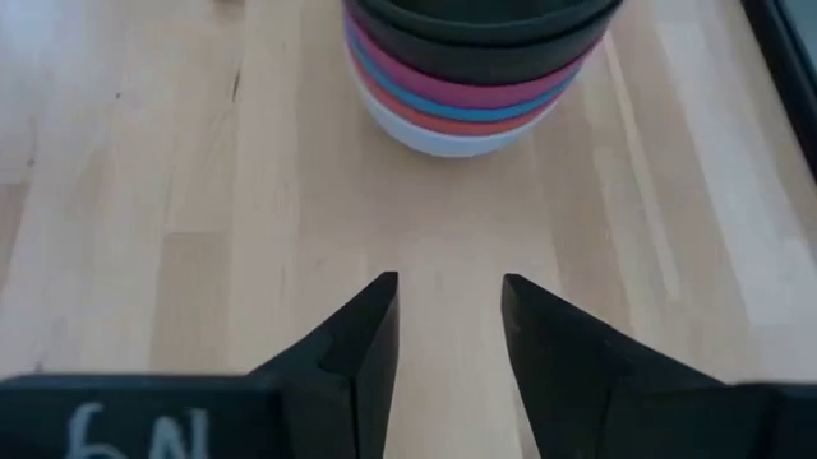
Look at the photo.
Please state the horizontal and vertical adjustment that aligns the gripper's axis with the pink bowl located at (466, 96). 0.8 in right and 1.8 in up.
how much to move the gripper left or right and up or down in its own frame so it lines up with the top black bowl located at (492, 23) 1.1 in right and 3.1 in up.
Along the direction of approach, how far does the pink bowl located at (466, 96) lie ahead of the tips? 5.3 in.
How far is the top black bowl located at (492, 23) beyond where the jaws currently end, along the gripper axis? 4.2 in.
